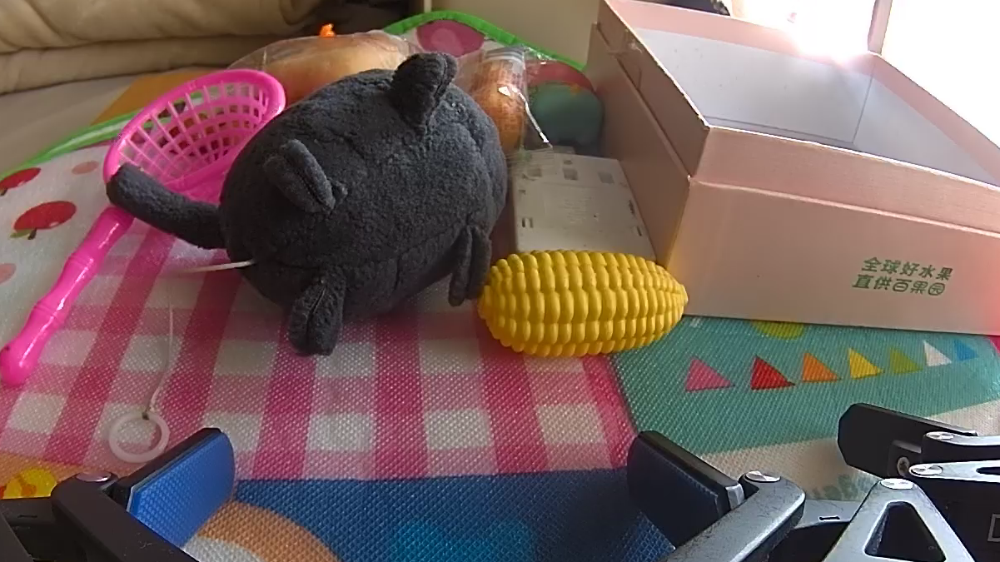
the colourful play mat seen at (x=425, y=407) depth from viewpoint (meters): 0.167
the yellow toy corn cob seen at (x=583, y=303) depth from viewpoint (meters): 0.168
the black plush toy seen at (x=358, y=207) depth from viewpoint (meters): 0.157
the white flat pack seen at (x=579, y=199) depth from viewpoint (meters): 0.223
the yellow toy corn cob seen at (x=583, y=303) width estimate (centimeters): 3.0
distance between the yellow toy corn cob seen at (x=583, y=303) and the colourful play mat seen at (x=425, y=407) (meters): 0.052
